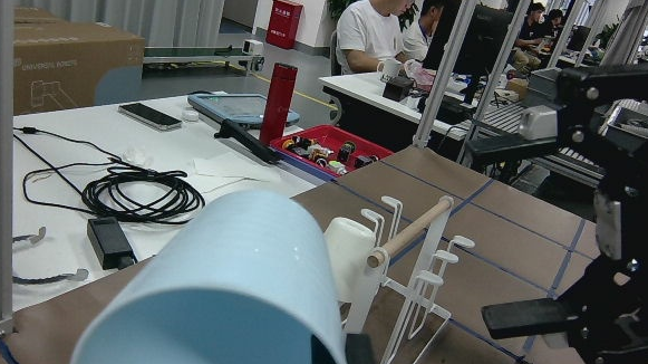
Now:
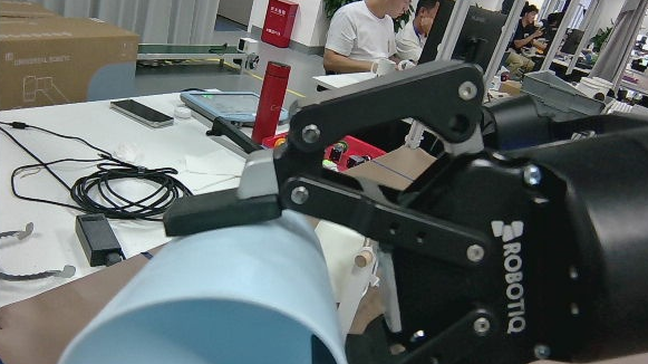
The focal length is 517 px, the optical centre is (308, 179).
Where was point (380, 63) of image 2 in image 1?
[386, 62]
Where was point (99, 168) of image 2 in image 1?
[110, 171]
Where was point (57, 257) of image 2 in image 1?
[70, 260]
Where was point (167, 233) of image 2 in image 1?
moved
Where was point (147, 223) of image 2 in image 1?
[158, 226]
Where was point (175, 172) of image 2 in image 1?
[184, 175]
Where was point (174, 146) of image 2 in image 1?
[183, 149]
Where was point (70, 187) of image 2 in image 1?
[81, 190]
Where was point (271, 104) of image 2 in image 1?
[278, 106]
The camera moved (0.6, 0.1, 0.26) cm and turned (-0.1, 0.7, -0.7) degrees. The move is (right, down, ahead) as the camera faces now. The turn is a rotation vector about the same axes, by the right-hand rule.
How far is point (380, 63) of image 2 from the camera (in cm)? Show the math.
Match in image 1: (386, 62)
Lens distortion: small
With the camera's turn undone = (386, 62) rotated by (0.1, -0.7, 0.7) degrees = (381, 62)
Shift in x = 381 - 380 = 1 px, too small to triangulate
Depth by eye ≈ 250.7 cm
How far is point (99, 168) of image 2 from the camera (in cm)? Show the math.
Match in image 1: (110, 171)
Lens distortion: small
With the camera's turn undone = (110, 171) rotated by (0.1, -0.7, 0.7) degrees = (103, 168)
Shift in x = 103 - 99 = 4 px, too small to triangulate
Depth by eye ≈ 105.5 cm
